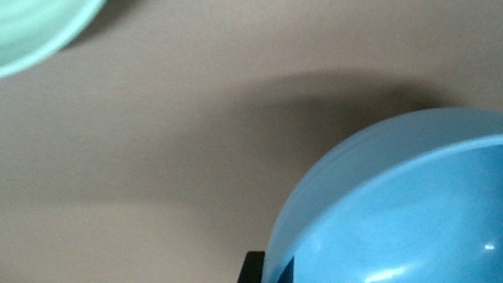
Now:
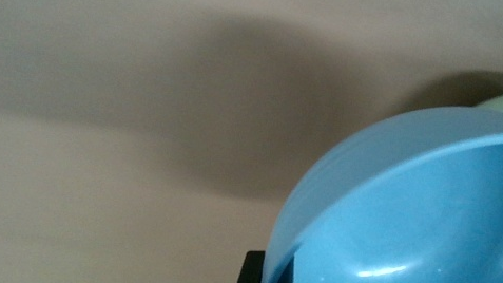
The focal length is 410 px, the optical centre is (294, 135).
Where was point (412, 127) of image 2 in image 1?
moved
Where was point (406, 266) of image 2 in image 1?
moved
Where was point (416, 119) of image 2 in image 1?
moved
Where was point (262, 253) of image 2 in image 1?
on the gripper
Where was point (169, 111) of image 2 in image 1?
out of view
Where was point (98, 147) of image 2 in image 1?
out of view
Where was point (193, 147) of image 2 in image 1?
out of view
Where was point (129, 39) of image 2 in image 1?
out of view
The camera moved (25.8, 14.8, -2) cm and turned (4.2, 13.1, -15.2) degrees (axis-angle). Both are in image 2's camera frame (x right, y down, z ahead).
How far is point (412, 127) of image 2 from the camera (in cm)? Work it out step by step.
Same point in image 1: it moved, so can't triangulate
Depth ≈ 13.3 cm
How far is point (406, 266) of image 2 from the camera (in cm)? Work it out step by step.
Same point in image 1: it moved, so can't triangulate
Depth ≈ 20.5 cm
